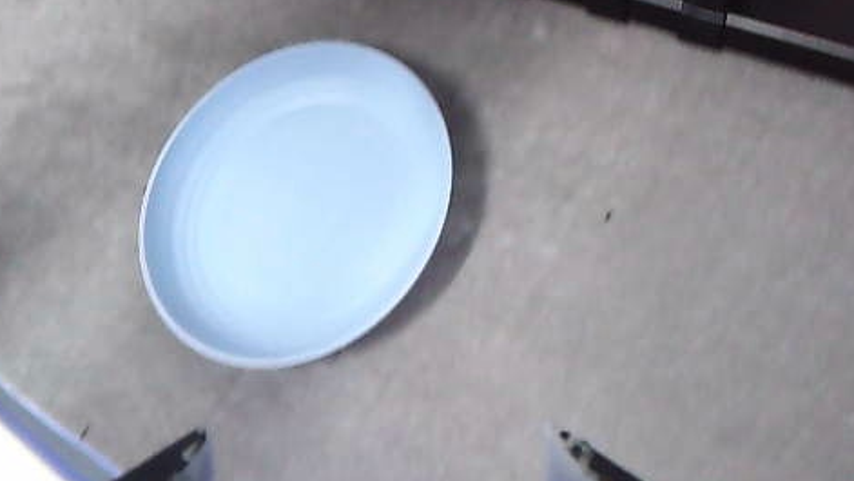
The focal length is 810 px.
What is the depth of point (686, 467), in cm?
37.7
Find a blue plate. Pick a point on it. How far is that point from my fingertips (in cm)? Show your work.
Where the fingertips would meet: pixel (392, 451), depth ≈ 13.4 cm
Blue plate: pixel (300, 187), depth ≈ 49.8 cm
Forward = object depth − fingertip depth = 49.8 − 13.4 = 36.4 cm
Right of the fingertips ≈ -5.7 cm
Down from the fingertips ≈ -9.0 cm
Total distance = √(forward² + right² + down²) = √(36.4² + (-5.7)² + (-9.0)²) = 37.9 cm
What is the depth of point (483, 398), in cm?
42.0
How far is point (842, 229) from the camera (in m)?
0.385
